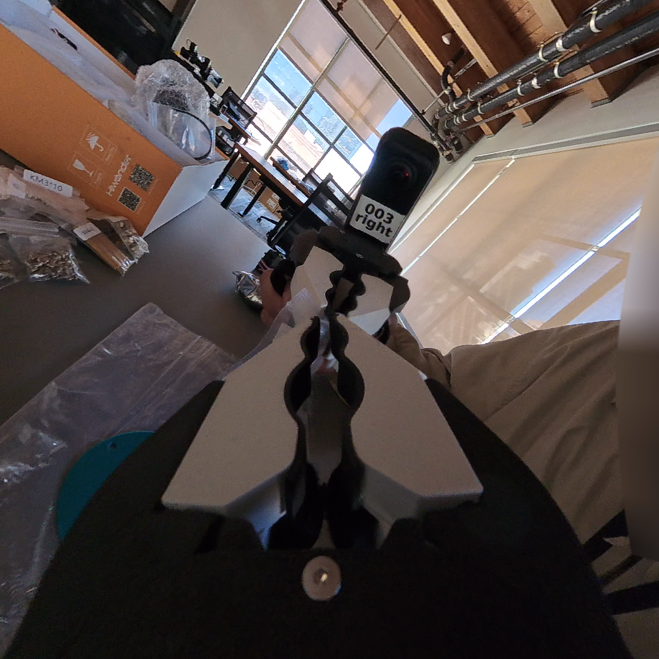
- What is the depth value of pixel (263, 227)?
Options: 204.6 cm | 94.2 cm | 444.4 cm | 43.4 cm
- 444.4 cm
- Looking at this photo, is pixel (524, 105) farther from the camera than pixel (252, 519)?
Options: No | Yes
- Yes
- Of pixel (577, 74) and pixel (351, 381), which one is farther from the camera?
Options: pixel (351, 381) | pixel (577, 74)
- pixel (577, 74)
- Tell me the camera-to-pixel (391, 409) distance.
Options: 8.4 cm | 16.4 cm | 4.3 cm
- 8.4 cm
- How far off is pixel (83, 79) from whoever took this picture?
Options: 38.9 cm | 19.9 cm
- 38.9 cm
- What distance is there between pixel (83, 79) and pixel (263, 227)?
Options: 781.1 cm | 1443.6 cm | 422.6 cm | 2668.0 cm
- 422.6 cm
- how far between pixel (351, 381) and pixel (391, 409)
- 2.0 cm.
